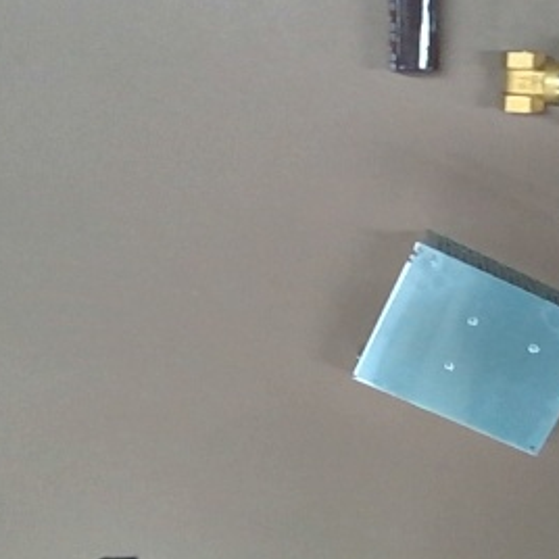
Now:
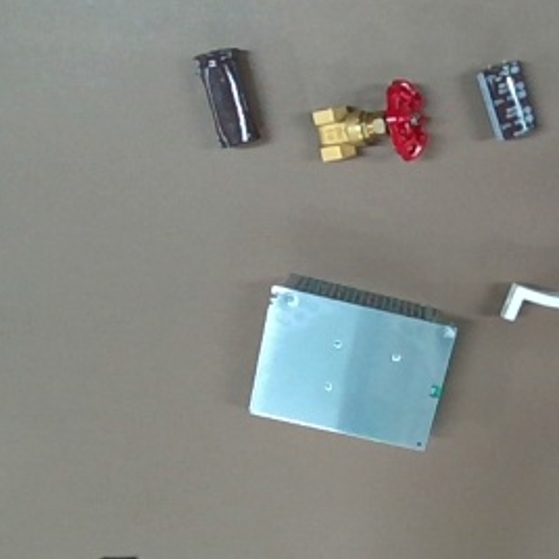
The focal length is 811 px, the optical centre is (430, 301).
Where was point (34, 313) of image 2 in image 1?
[122, 216]
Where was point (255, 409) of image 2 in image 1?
[360, 375]
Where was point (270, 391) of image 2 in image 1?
[383, 357]
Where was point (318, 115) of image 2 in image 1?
[513, 57]
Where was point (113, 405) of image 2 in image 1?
[189, 336]
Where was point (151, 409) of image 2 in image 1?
[231, 349]
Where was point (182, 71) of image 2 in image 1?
out of view
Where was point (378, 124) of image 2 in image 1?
out of view
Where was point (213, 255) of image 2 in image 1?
[345, 191]
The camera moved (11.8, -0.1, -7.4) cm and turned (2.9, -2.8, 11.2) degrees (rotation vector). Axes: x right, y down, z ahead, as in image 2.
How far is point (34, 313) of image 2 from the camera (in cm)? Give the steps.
Same point in image 1: (122, 216)
Lens distortion: small
Without the rotation = (122, 216) rotated by (-2.9, 2.8, -11.2) degrees = (161, 315)
Disparity in x = 161 - 34 = 127 px
Pixels from centre = 161 - 430 = -269 px
Depth = (focal length * move right - pixels from centre * move ahead) / disparity = (811 * 11.8 - (-269) * (-7.4)) / 127 = (9569.8 - 1990.6) / 127 = 7579.2 / 127 = 59.7 cm
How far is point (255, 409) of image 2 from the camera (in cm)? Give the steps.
Same point in image 1: (360, 375)
Lens distortion: small
Without the rotation = (360, 375) rotated by (-2.9, 2.8, -11.2) degrees = (419, 425)
Disparity in x = 419 - 255 = 164 px
Pixels from centre = 419 - 430 = -11 px
Depth = (focal length * move right - pixels from centre * move ahead) / disparity = (811 * 11.8 - (-11) * (-7.4)) / 164 = (9569.8 - 81.4) / 164 = 9488.4 / 164 = 57.9 cm
